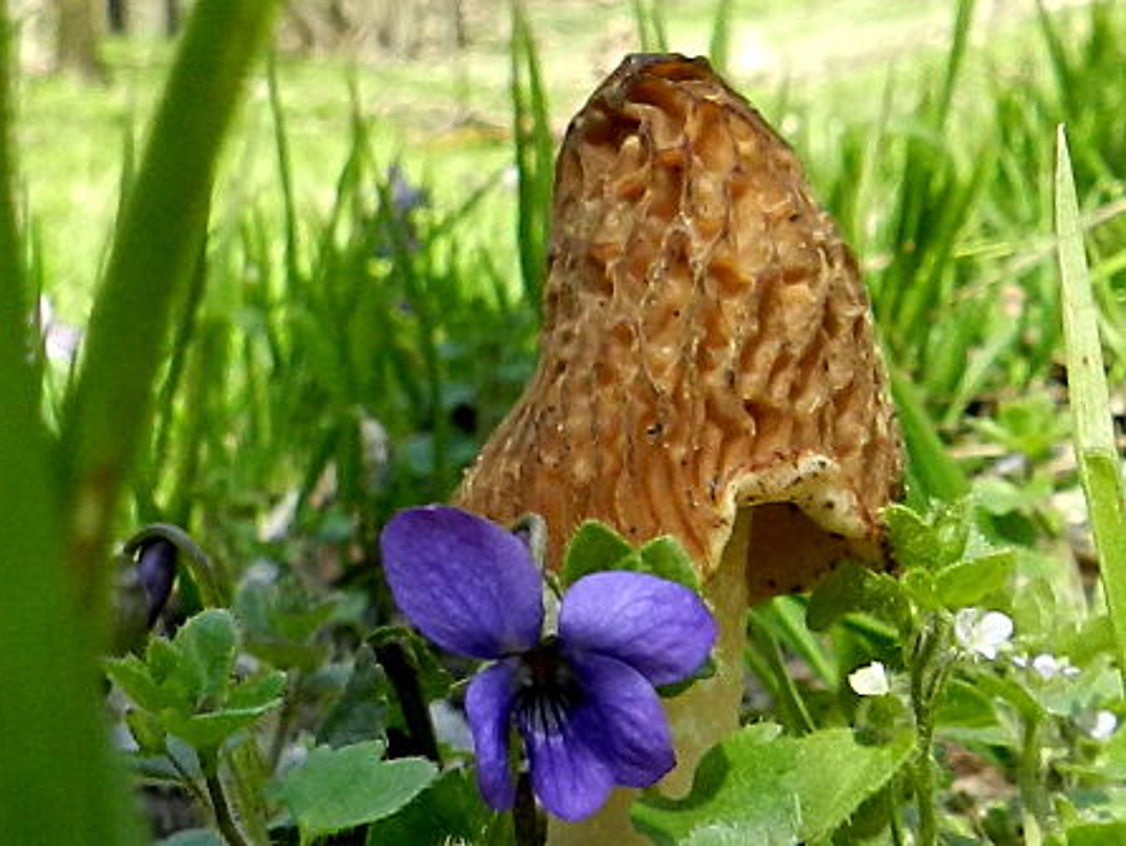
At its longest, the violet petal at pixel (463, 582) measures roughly 12 mm.
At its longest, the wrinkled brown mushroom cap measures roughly 41 mm.
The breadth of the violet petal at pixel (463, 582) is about 9 mm.
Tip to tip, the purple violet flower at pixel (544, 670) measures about 24 mm.
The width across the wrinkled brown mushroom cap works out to 29 mm.
